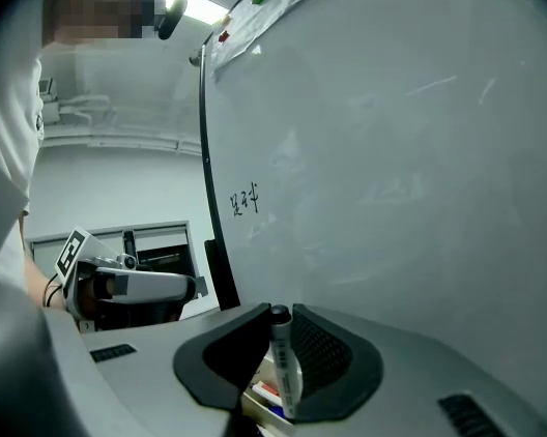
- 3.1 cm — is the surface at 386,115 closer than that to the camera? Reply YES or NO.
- NO.
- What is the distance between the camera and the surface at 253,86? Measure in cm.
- 15.2 cm.
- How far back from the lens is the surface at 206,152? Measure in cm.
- 22.7 cm.
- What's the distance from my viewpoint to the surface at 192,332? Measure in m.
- 0.054 m.
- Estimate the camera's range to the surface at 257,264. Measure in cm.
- 15.7 cm.
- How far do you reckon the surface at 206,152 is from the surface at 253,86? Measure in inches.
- 4.7 in.
